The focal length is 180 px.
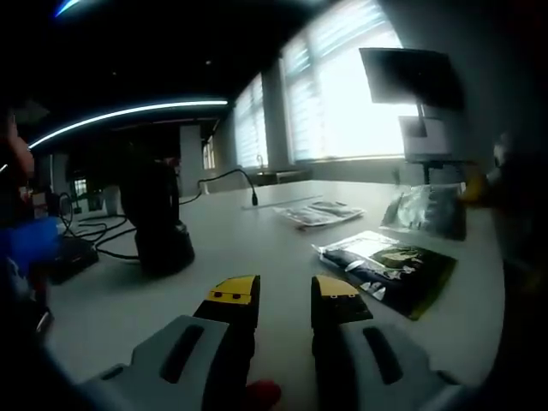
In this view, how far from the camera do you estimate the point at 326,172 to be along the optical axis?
6.044 ft

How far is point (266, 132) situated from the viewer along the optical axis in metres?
2.687

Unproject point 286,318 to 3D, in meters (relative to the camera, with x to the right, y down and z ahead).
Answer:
(0.005, 0.096, 0.127)

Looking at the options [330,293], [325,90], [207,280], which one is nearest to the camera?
[330,293]

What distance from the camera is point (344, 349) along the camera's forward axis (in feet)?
0.151

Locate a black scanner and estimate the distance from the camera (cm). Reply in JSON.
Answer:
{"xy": [158, 227], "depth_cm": 19.7}

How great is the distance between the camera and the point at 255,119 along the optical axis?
3.035m

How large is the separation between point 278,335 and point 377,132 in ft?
5.094

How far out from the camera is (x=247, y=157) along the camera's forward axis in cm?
356.2

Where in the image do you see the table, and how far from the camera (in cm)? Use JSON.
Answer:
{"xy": [257, 249], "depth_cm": 29.9}

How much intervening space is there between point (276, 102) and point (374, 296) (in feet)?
8.822

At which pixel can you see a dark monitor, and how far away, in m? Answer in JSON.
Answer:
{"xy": [408, 74], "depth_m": 0.557}

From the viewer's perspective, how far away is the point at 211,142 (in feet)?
16.423

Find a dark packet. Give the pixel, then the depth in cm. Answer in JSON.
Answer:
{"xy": [396, 270], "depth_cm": 14.9}

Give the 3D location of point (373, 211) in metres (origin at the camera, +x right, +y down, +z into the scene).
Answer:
(0.233, 0.021, 0.407)

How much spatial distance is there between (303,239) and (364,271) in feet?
0.550

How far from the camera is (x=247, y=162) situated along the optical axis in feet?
11.826

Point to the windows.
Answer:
[343, 94]

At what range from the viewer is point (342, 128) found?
156.3 cm

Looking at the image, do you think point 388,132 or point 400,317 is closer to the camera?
point 400,317

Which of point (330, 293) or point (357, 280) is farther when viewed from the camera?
point (357, 280)

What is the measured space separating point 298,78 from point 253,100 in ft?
4.401
